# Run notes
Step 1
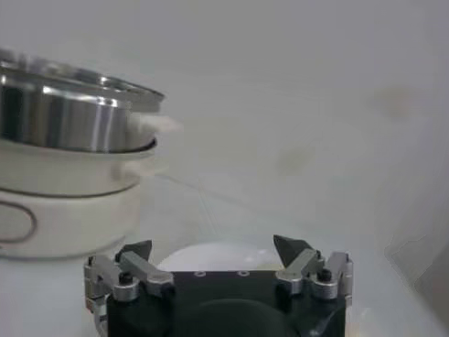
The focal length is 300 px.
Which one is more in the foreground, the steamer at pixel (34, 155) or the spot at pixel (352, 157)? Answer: steamer at pixel (34, 155)
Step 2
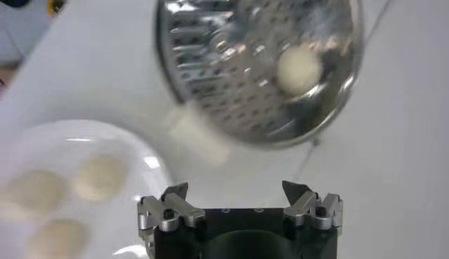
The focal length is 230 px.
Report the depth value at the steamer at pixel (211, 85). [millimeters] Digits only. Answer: 340
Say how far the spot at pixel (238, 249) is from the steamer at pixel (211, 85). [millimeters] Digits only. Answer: 254
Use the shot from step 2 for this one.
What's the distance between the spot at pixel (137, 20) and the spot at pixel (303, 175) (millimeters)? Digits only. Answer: 513
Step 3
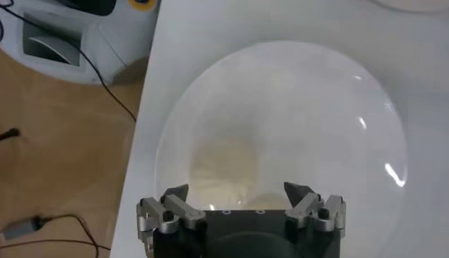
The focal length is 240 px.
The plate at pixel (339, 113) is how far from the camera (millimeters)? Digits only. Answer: 296
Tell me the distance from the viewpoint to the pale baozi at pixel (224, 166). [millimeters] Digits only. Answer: 287
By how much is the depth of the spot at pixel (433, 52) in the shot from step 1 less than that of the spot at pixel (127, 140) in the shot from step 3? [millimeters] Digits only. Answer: 387
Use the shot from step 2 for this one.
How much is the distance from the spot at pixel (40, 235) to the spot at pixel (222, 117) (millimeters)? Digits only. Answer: 371
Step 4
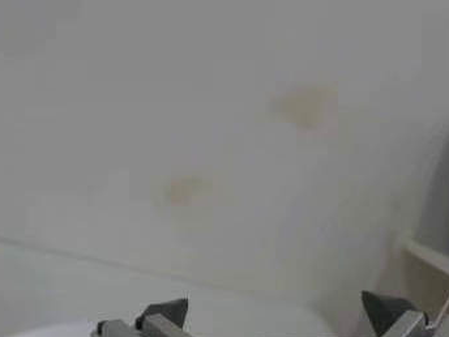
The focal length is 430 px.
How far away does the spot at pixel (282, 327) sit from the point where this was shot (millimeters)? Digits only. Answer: 609
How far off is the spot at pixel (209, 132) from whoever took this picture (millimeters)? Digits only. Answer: 710
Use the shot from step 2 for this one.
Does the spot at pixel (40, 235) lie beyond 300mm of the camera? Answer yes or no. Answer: Yes
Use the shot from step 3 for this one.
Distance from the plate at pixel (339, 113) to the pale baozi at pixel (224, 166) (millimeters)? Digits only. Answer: 160
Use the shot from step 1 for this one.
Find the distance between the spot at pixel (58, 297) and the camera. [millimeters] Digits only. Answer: 301
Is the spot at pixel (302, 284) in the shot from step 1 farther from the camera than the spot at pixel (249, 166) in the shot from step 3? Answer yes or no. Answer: No
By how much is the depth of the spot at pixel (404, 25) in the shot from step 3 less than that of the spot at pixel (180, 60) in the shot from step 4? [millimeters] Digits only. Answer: 396
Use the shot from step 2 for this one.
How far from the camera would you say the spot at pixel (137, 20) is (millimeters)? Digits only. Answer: 426
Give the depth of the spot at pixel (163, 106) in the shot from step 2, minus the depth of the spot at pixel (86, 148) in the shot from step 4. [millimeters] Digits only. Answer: -233
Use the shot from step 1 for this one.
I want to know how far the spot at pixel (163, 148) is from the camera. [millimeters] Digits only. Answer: 754
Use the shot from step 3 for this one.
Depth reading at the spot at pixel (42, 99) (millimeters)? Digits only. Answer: 982
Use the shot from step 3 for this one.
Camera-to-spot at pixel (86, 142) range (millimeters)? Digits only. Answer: 1008
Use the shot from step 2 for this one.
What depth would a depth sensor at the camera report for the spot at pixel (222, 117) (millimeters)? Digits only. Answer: 354
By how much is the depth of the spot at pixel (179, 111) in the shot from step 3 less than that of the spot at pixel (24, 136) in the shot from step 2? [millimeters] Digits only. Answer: 99
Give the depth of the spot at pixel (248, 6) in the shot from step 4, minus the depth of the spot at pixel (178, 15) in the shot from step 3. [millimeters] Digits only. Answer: 425
